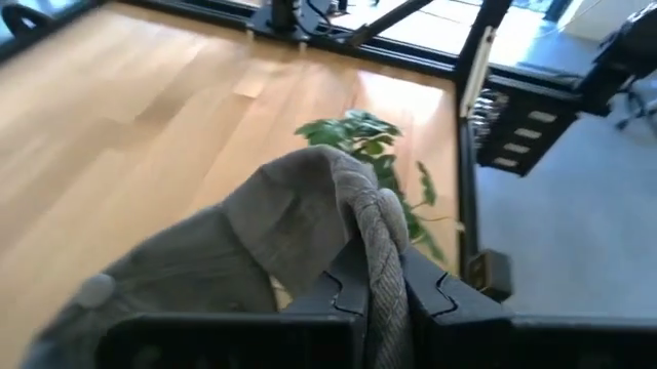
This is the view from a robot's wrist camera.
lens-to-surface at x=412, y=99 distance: 64 cm.
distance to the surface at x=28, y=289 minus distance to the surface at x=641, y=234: -125 cm.
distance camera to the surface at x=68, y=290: 33 cm.
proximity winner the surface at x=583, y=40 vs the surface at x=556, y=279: The surface at x=556, y=279.
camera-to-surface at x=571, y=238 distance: 151 cm.
